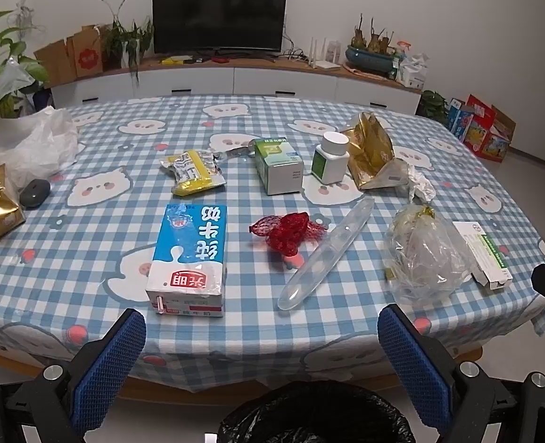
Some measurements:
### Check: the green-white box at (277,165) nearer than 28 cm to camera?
no

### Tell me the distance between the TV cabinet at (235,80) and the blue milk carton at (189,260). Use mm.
The blue milk carton at (189,260) lies at a distance from the TV cabinet at (235,80) of about 1441 mm.

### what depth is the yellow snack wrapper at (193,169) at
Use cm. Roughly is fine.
The z-distance from the camera to the yellow snack wrapper at (193,169) is 38 cm.

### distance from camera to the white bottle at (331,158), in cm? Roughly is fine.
The range from the camera to the white bottle at (331,158) is 39 cm.

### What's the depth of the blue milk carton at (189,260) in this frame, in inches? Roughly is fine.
The blue milk carton at (189,260) sits 10 in from the camera.

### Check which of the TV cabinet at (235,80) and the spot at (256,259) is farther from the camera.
Of the two, the TV cabinet at (235,80) and the spot at (256,259), the farther is the TV cabinet at (235,80).

